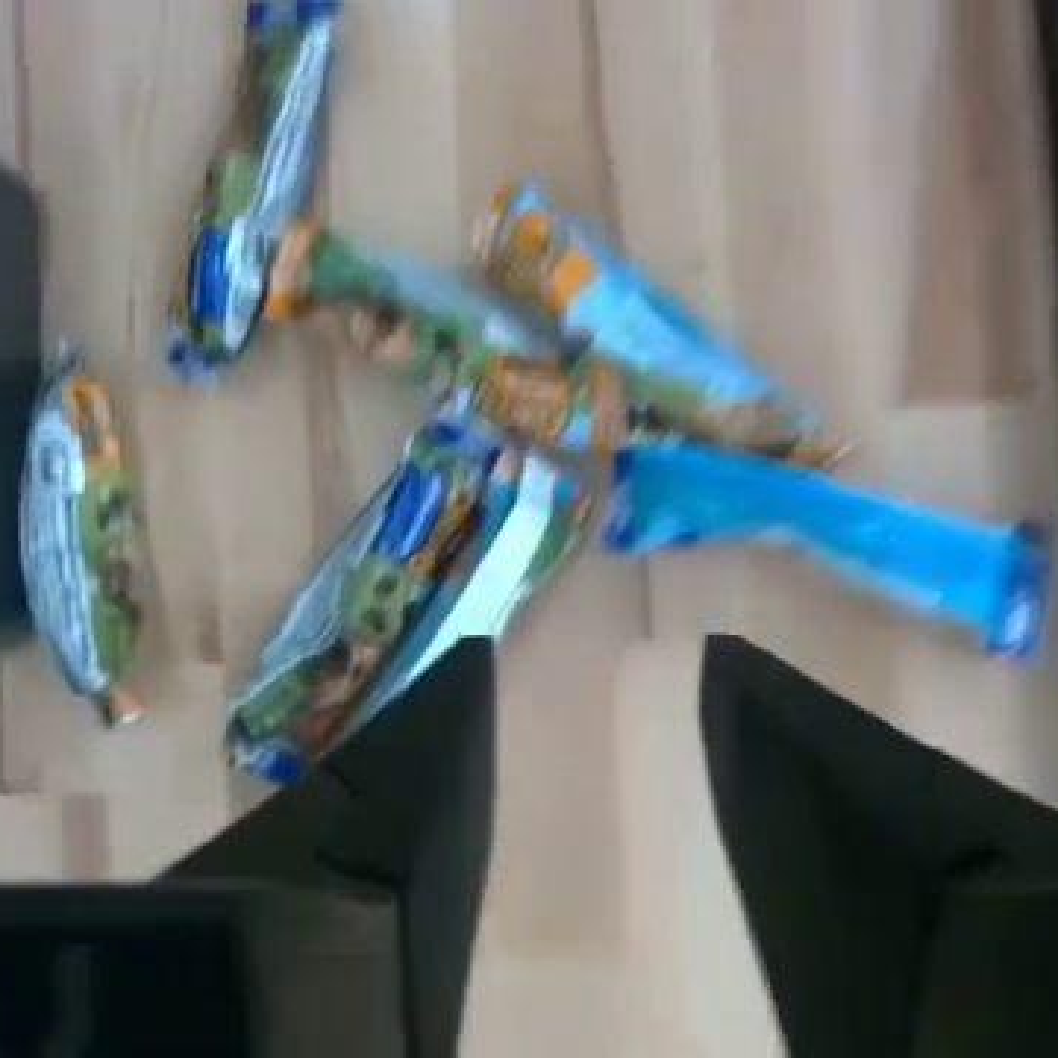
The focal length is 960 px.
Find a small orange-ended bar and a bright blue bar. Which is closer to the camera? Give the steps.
Small orange-ended bar: at (86, 536), depth ≈ 31.5 cm
Bright blue bar: at (841, 527), depth ≈ 26.8 cm
Comparison: 26.8 < 31.5
Closer to the camera: bright blue bar
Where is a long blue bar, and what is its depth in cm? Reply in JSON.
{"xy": [254, 180], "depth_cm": 31.1}
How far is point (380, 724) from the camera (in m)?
0.081
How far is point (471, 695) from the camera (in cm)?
8.8
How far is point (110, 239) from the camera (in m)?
0.342
